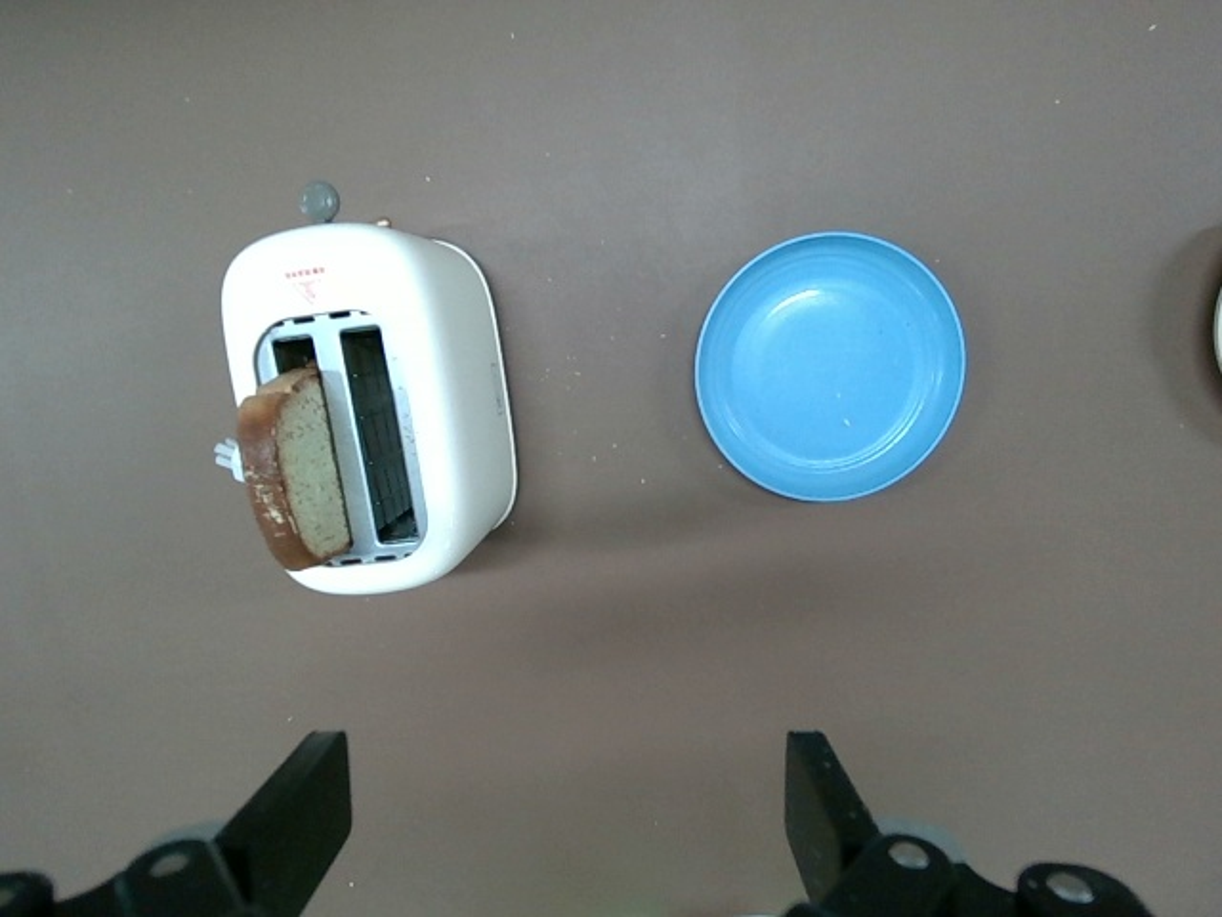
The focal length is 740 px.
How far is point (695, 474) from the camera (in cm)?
59.4
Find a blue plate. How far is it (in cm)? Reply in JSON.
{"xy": [831, 365], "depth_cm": 56.5}
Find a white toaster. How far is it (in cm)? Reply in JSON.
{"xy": [440, 423], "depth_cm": 43.7}
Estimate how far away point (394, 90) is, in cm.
55.3
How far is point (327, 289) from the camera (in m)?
0.421
